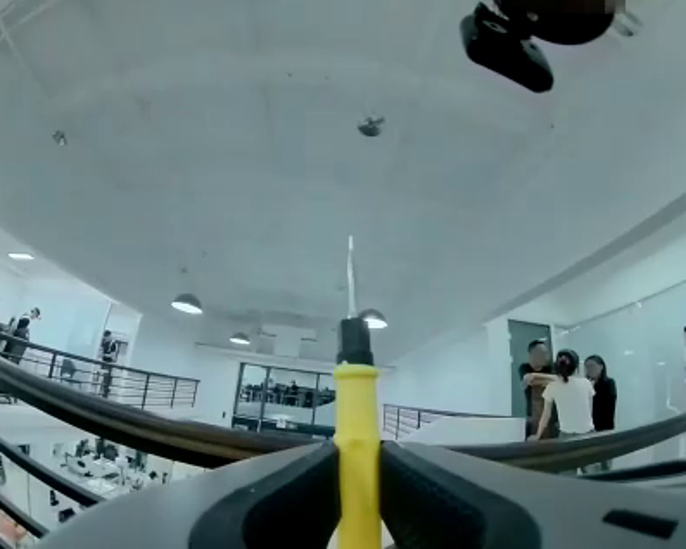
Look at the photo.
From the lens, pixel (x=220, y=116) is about 220 cm away.
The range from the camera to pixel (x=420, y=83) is 186 cm.
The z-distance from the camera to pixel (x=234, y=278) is 431 cm.
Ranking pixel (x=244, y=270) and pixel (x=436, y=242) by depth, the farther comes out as pixel (x=244, y=270).
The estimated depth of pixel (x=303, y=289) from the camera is 454 cm.
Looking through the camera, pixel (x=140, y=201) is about 288 cm away.
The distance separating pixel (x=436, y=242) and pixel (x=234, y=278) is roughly 327 cm.
